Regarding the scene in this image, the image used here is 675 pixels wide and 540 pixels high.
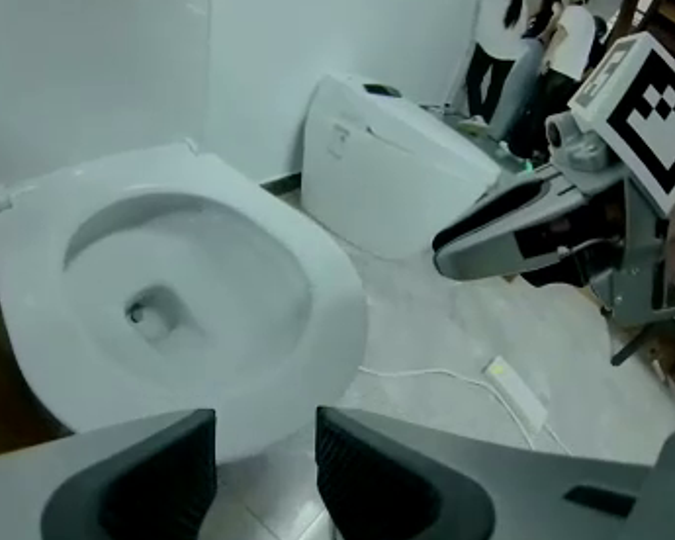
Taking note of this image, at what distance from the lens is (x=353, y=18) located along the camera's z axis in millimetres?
932

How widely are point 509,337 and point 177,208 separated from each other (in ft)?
3.871

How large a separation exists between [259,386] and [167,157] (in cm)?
37.4

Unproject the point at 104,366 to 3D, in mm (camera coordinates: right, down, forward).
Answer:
(-178, 78, 179)

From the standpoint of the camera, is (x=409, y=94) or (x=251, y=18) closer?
(x=251, y=18)

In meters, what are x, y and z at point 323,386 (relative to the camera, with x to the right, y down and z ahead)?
(-0.010, 0.102, 0.251)

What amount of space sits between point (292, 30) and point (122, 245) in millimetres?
820

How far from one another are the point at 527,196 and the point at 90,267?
0.522 m

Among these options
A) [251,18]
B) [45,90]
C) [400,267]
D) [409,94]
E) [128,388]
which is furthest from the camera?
[409,94]

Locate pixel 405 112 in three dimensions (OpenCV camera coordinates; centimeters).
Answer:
(23.7, -50.6, 91.7)

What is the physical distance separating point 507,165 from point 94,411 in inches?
102.53

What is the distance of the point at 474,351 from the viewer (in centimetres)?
95.9

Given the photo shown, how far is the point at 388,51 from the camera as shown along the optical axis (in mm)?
1264

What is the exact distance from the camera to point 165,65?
330 millimetres

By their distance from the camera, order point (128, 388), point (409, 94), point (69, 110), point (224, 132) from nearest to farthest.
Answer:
point (128, 388) < point (69, 110) < point (224, 132) < point (409, 94)

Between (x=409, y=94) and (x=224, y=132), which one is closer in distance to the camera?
(x=224, y=132)

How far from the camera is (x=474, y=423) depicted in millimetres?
760

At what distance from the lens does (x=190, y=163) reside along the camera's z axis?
16.17 inches

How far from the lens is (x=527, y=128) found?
2.522m

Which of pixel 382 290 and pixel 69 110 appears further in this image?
pixel 382 290

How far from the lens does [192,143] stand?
43.3 cm

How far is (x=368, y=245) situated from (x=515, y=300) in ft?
2.423

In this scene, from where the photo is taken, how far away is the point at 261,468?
513 mm
